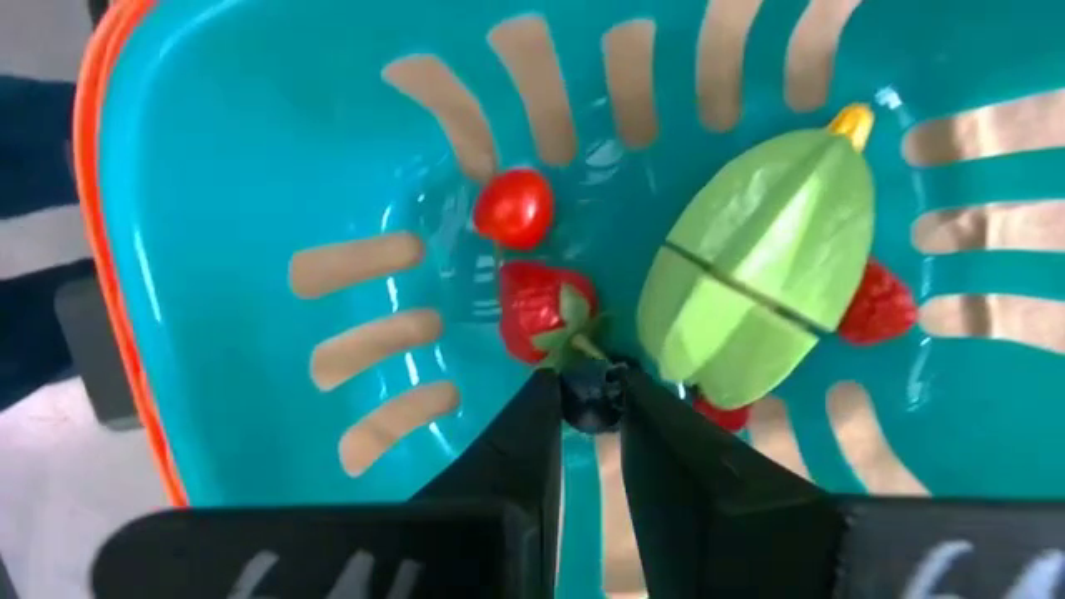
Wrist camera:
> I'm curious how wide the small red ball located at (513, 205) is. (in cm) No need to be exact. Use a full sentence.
Edge to edge, the small red ball located at (513, 205) spans 2 cm.
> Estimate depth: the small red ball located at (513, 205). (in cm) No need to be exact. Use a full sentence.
In this image, the depth of the small red ball located at (513, 205) is roughly 16 cm.
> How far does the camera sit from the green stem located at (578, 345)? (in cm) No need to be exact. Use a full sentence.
Measured from the camera, the green stem located at (578, 345) is 16 cm away.
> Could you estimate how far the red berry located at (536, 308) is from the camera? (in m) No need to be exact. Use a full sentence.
Seen from the camera, the red berry located at (536, 308) lies at a depth of 0.16 m.
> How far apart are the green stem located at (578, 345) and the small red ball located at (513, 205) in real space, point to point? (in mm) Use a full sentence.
Taking depth into account, the green stem located at (578, 345) and the small red ball located at (513, 205) are 46 mm apart.
